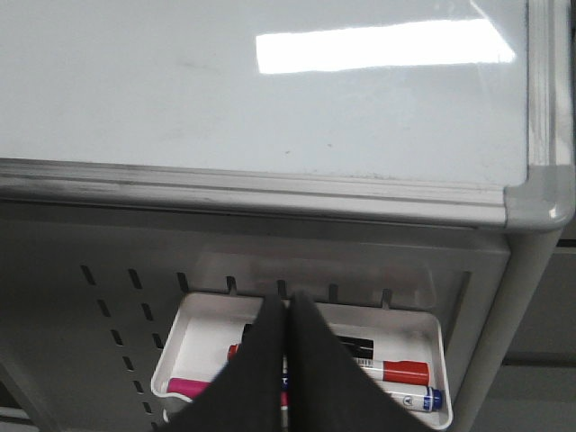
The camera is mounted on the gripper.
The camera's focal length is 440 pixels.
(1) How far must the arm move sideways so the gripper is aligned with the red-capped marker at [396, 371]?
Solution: For the red-capped marker at [396, 371]: 7.5cm to the right.
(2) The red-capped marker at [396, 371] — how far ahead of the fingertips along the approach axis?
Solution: About 15.3cm.
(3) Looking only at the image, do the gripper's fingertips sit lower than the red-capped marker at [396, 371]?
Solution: No.
